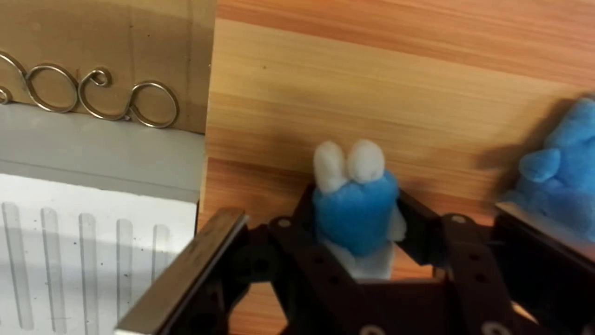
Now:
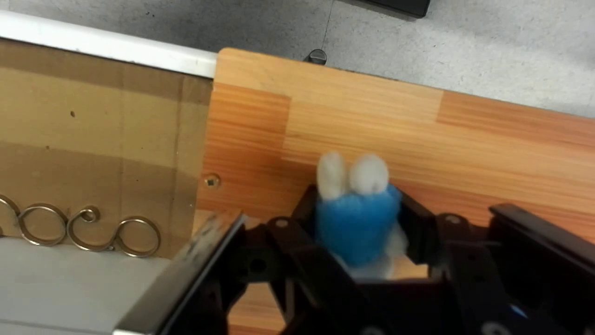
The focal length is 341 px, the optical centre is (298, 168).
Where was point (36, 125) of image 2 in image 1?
out of view
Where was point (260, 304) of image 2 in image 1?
[293, 143]
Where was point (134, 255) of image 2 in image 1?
[152, 125]
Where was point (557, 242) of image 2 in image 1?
on the gripper
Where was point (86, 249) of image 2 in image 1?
[101, 118]
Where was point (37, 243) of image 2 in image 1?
[49, 109]
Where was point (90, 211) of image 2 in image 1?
[101, 73]
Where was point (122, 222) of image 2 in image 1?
[136, 87]
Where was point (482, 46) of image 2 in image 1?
out of view
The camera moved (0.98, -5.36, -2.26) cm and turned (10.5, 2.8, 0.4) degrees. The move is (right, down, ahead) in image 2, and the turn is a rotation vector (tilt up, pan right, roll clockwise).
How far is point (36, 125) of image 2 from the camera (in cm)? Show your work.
Same point in image 1: out of view, so can't triangulate
Estimated depth ≈ 23.7 cm
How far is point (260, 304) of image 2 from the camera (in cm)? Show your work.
Same point in image 1: (293, 143)
Lens distortion: small
With the camera's turn undone = (293, 143) rotated by (-10.5, -2.8, -0.4) degrees = (276, 206)
Disparity in y = 206 - 304 = -98 px
Pixels from centre = 206 - 168 = 38 px
Depth = (focal length * move down - pixels from centre * move ahead) / disparity = (341 * (-5.36) - 38 * (-2.26)) / (-98) = (-1827.76 - (-85.88)) / (-98) = -1741.88 / (-98) = 17.8 cm
